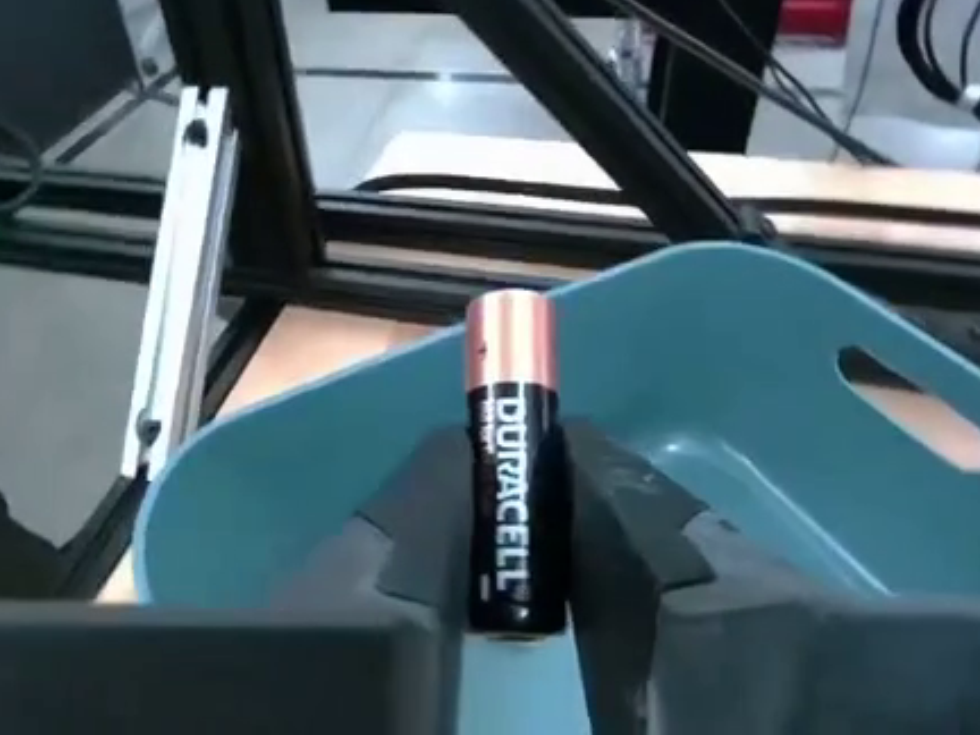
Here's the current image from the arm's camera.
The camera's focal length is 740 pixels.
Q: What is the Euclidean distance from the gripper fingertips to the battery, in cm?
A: 1.8 cm
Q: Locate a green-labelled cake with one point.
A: No green-labelled cake in this image
